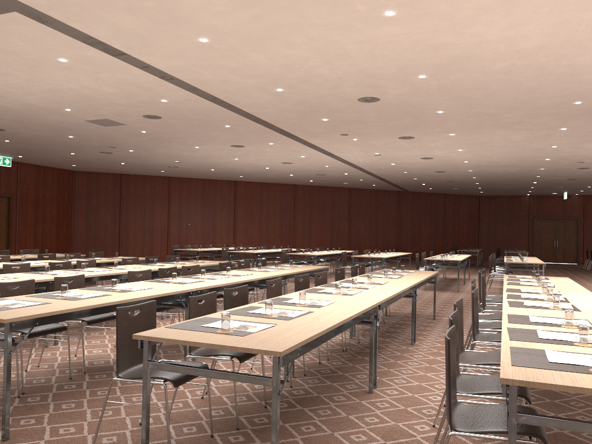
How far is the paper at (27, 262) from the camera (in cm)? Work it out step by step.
Endpoints: (13, 262), (40, 262)
Real size ≈ 46.0 cm
Size in pixels = 40 − 13 = 27 px
Focal length ≈ 510 px
Depth = focal length × real size ÷ size in pixels = 510 × 46.0 ÷ 27 = 868.9 cm
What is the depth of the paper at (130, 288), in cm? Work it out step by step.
Endpoints: (103, 288), (151, 288)
Real size ≈ 49.8 cm
Size in pixels = 151 − 103 = 48 px
Depth = focal length × real size ÷ size in pixels = 510 × 49.8 ÷ 48 = 529.1 cm
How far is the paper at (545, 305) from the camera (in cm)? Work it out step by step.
Endpoints: (523, 303), (573, 306)
Real size ≈ 45.9 cm
Size in pixels = √((573 − 523)² + (306 − 303)²) = 50 px
Depth = focal length × real size ÷ size in pixels = 510 × 45.9 ÷ 50 = 468.2 cm
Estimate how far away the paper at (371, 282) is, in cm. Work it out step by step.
Endpoints: (357, 281), (388, 282)
Real size ≈ 40.8 cm
Size in pixels = √((388 − 357)² + (282 − 281)²) = 31 px
Depth = focal length × real size ÷ size in pixels = 510 × 40.8 ÷ 31 = 671.2 cm
